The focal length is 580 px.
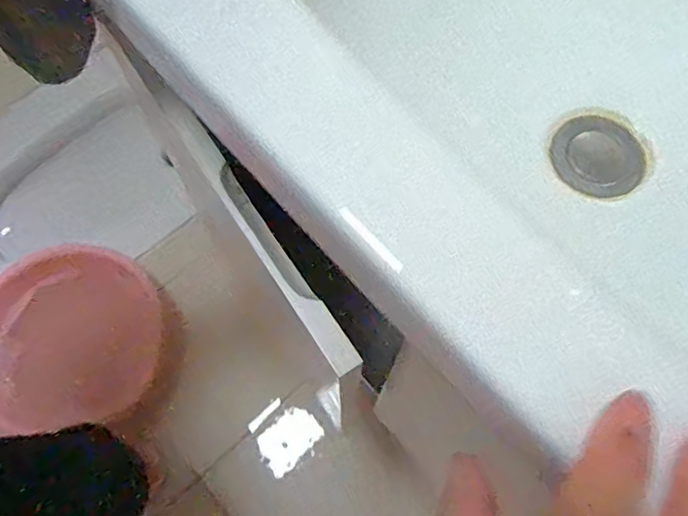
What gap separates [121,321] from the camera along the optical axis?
0.975 m

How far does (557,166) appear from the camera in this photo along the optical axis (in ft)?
1.184

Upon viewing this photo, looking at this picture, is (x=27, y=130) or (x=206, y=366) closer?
(x=206, y=366)

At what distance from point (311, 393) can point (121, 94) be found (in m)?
0.717

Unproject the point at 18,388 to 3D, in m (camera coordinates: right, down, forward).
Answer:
(-0.515, 0.207, 0.923)

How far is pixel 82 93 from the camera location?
3.796ft

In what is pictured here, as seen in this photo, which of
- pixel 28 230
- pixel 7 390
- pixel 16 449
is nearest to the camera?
pixel 16 449

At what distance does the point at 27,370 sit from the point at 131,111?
0.550 meters

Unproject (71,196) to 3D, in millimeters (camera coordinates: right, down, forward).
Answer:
(-535, -121, 1147)

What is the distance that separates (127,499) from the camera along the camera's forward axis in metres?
0.611

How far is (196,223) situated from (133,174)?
263mm

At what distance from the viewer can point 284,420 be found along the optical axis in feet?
3.106

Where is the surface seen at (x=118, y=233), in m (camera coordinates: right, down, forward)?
(-0.451, -0.050, 1.164)

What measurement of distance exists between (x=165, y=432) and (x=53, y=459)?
0.375m

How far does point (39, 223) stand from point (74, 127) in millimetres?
206

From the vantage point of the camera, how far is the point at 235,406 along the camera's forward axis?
0.958m

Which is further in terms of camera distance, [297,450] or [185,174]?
[185,174]

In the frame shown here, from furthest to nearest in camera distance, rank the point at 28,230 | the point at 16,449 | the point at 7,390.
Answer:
1. the point at 28,230
2. the point at 7,390
3. the point at 16,449

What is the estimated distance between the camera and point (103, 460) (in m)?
0.601

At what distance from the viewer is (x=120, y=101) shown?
117.9 cm

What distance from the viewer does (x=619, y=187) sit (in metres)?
0.355

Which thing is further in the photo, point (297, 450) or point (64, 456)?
point (297, 450)

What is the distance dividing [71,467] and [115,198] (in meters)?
0.698
